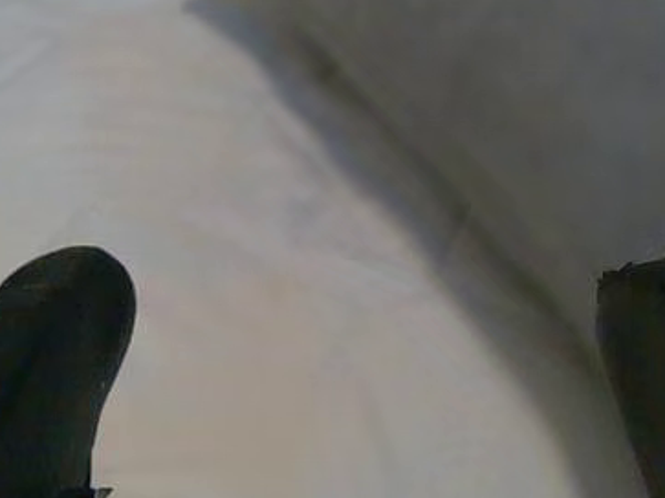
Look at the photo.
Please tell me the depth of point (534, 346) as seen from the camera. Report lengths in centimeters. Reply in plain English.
From the lens, point (534, 346) is about 27.5 centimeters away.
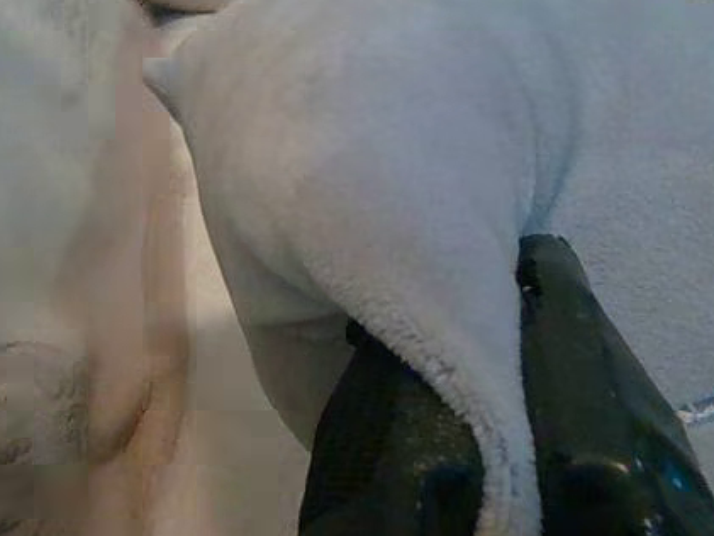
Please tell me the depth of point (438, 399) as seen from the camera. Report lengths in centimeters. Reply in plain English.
From the lens, point (438, 399) is about 6.2 centimeters away.
